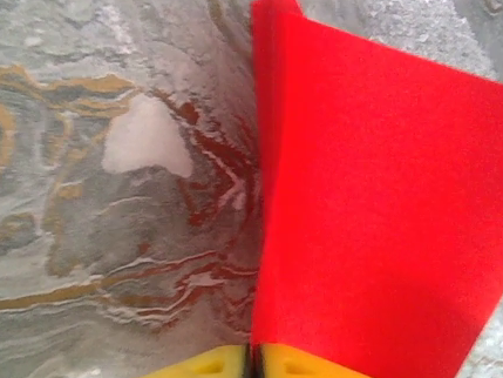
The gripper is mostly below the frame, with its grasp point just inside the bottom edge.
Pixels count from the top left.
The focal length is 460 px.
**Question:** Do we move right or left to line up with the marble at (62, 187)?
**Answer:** left

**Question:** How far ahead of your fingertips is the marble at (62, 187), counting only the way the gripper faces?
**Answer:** ~1.4 centimetres

